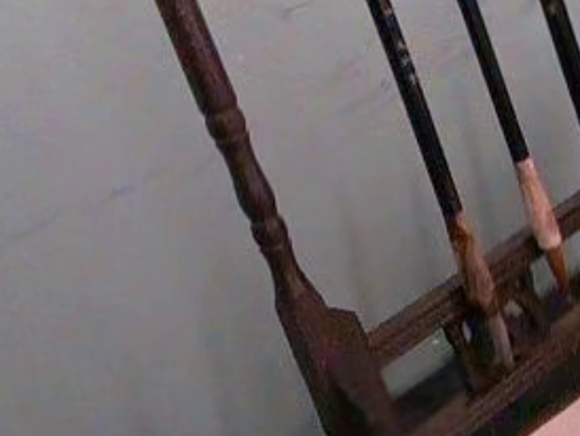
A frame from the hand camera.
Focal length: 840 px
Checking pixel (420, 316) against pixel (26, 415), the farther from the camera turns out to be pixel (26, 415).
Checking pixel (197, 382) against pixel (572, 153), the farther from the camera turns out to be pixel (572, 153).
Checking pixel (394, 225) against pixel (411, 322), the farther from the camera turns out to be pixel (394, 225).
The camera's distance to pixel (562, 172) comes out to 0.494 meters.
